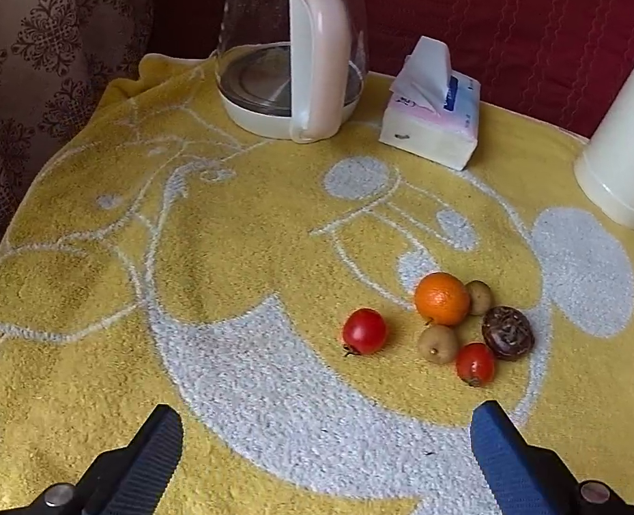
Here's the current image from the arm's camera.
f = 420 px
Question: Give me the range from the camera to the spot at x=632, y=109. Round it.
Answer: 0.33 metres

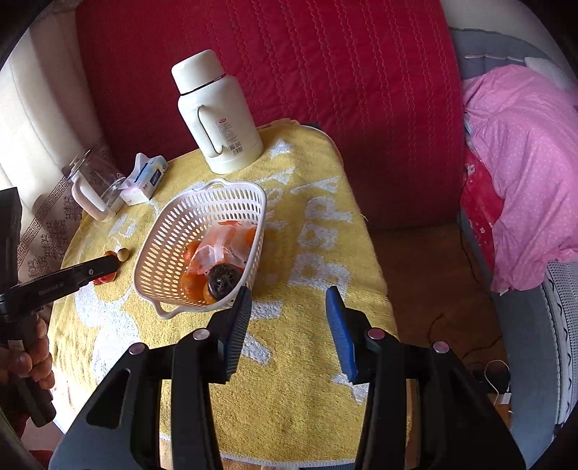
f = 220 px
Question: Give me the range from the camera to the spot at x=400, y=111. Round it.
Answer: 0.70 metres

